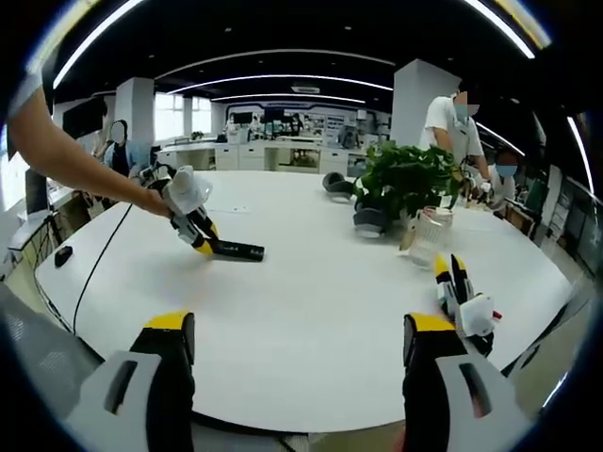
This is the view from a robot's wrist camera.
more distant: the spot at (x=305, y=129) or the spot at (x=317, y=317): The spot at (x=305, y=129)
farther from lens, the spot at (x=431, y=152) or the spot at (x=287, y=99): The spot at (x=287, y=99)
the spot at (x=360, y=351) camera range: 238 mm
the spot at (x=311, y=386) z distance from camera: 192 mm
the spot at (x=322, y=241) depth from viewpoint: 496 mm
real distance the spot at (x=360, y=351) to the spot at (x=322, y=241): 297 mm
